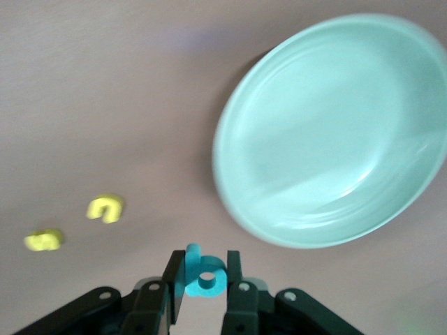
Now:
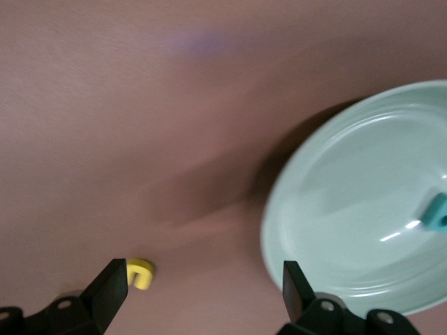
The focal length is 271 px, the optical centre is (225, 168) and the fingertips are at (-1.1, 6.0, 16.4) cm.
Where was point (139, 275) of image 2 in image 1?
[109, 207]
